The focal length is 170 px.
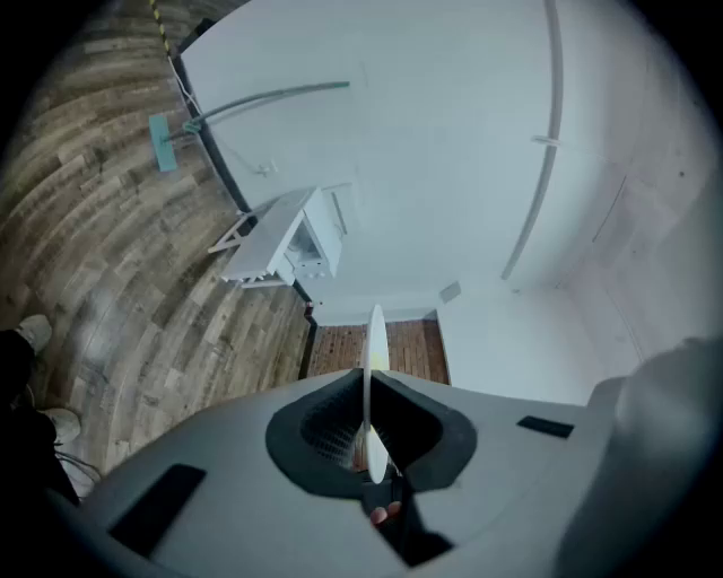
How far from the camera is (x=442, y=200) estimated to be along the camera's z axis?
0.941 m

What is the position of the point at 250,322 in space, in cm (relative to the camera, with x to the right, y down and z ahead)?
(-80.9, 25.4, 110.2)

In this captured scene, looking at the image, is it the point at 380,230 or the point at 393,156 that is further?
the point at 380,230

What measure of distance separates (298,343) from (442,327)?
1423 millimetres

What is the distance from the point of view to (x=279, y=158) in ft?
2.575

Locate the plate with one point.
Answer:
(373, 340)

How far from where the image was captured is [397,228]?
112.6 centimetres

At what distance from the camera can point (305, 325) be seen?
1.832 m

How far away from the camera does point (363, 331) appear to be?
1.758m

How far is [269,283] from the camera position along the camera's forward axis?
3.281 ft

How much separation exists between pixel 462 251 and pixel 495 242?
283 millimetres

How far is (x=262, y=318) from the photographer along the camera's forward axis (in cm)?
122.8

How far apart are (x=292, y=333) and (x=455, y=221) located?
66.90 inches

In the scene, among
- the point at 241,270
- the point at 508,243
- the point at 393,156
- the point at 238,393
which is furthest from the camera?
the point at 508,243

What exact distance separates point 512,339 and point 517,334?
8.6 cm

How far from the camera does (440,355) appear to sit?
142.8 cm

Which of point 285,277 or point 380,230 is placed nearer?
point 285,277

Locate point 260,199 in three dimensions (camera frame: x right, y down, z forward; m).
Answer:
(-0.682, -0.598, 0.979)
